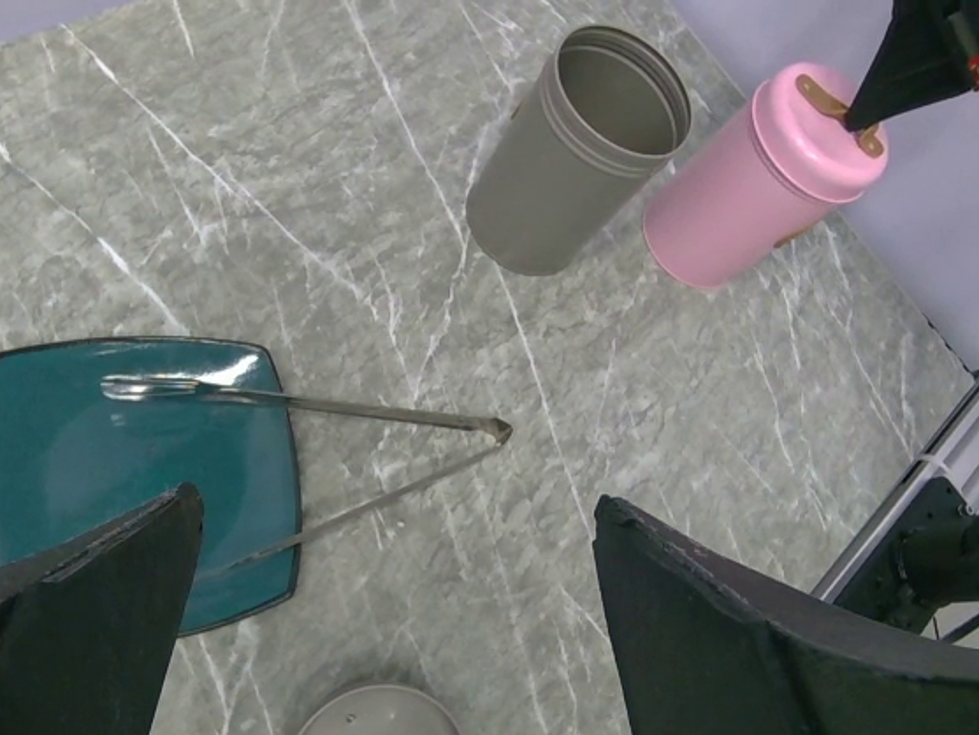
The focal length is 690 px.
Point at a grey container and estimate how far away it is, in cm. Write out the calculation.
Position in the image: (598, 78)
Edges: (517, 109), (629, 198)
Apparent size = √((629 − 517)² + (198 − 109)²) = 143 px
Actual size ≈ 9.7 cm
Distance = focal length × actual size / apparent size = 690 × 9.7 / 143 = 46.8 cm
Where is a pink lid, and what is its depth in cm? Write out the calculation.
Position in the image: (805, 145)
Edges: (778, 75), (860, 191)
Apparent size = √((860 − 778)² + (191 − 75)²) = 142 px
Actual size ≈ 10.2 cm
Distance = focal length × actual size / apparent size = 690 × 10.2 / 142 = 49.6 cm
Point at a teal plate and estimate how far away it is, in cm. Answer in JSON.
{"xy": [64, 458], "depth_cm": 40.9}
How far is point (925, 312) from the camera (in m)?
0.733
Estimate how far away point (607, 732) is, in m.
0.478
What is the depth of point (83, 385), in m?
0.421
